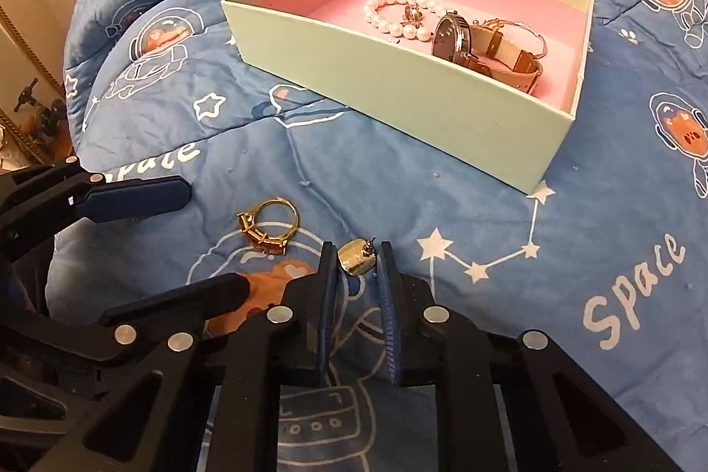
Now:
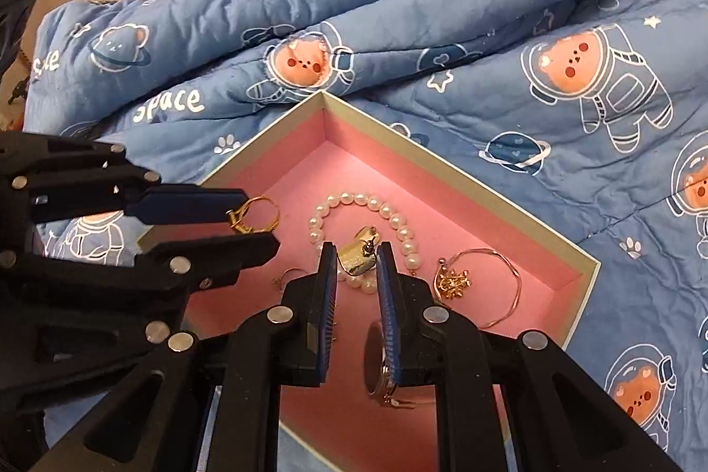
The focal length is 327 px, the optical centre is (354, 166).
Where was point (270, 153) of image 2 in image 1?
out of view
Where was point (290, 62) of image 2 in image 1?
out of view
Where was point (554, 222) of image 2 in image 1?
hidden
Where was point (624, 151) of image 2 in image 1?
out of view
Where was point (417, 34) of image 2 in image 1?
out of view
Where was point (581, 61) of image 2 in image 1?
out of view
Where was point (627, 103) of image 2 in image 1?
out of view
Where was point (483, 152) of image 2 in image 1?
out of view
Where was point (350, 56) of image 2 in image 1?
out of view
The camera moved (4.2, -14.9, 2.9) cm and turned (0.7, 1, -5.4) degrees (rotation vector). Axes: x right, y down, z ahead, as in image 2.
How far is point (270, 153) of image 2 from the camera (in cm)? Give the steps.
Match in image 1: out of view, so can't triangulate
Depth by eye ≈ 20.2 cm
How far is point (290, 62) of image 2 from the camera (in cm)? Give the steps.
Match in image 1: out of view, so can't triangulate
Depth by eye ≈ 24.0 cm
